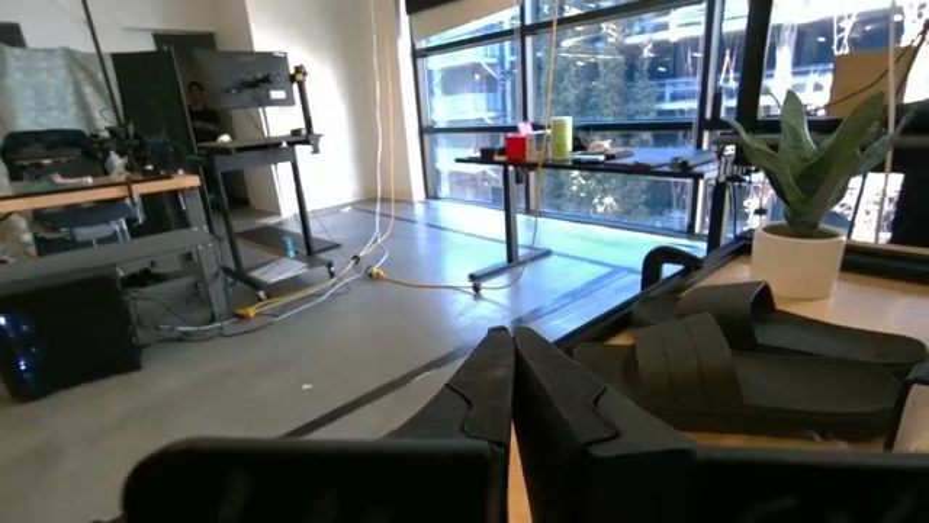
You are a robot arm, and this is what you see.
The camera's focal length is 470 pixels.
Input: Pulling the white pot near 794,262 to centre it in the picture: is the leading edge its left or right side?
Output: left
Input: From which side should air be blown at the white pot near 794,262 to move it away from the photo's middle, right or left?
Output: left
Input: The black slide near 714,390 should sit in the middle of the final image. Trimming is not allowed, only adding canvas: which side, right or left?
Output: right
